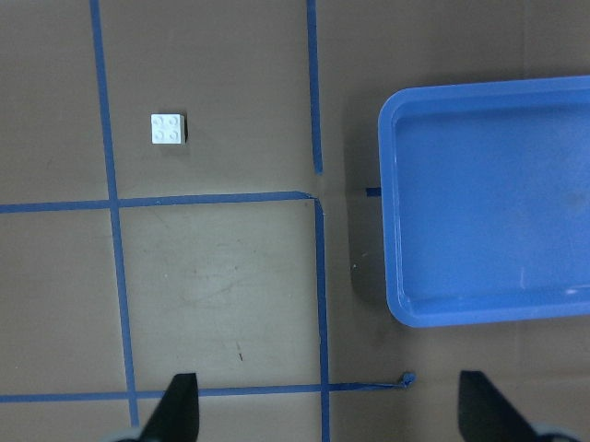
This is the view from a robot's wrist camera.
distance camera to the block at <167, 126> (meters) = 0.472
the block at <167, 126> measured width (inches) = 1.4
